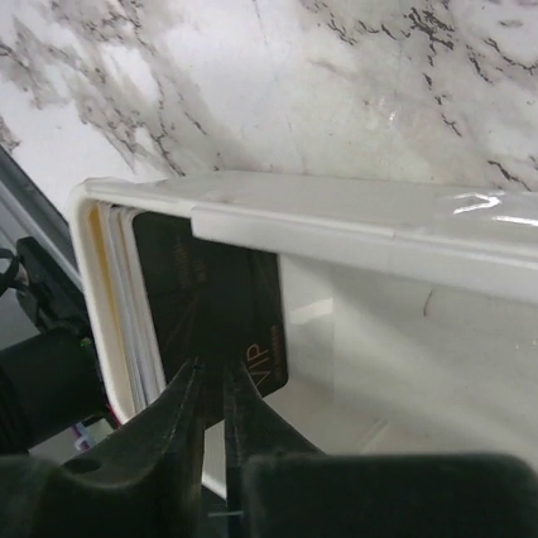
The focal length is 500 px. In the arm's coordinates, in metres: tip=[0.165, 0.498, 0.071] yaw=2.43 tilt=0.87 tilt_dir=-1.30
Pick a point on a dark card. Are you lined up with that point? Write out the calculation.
Dark card: at (212, 293)
Spot straight below the gripper: (319, 316)
Offset right in the image ≈ -0.024 m
Offset up in the image ≈ 0.012 m
Image right, in the arm's axes = (cos(yaw), sin(yaw)) = (cos(2.43), sin(2.43)) = (-0.757, 0.653)
Image up, in the arm's axes = (-sin(yaw), cos(yaw)) = (-0.653, -0.757)
Move = offset right * image right + offset up * image up = -0.024 * (-0.757, 0.653) + 0.012 * (-0.653, -0.757) = (0.010, -0.025) m
New position = tip + move = (0.165, 0.498) + (0.010, -0.025) = (0.175, 0.473) m
Length of the move = sqrt(0.010^2 + (-0.025)^2) = 0.027 m
Lined up (within 0.02 m)? 0.027 >= 0.02, so no
